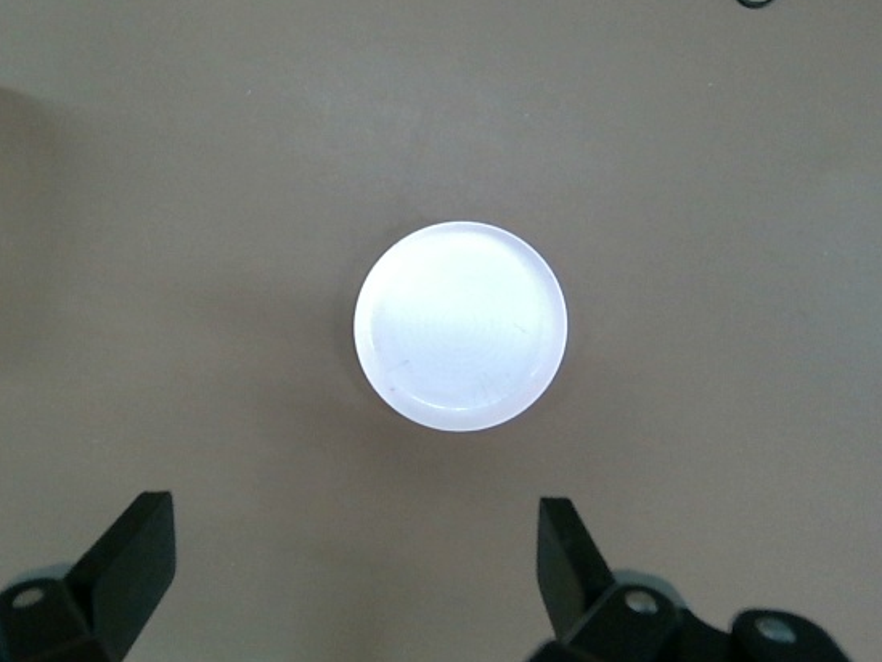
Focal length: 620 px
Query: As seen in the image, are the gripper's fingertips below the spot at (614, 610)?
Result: No.
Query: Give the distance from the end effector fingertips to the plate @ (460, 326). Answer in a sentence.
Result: From the end effector fingertips to the plate @ (460, 326) it is 39.8 cm.
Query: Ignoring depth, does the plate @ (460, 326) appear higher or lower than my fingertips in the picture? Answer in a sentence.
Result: In the picture, the plate @ (460, 326) appears higher than the fingertips.
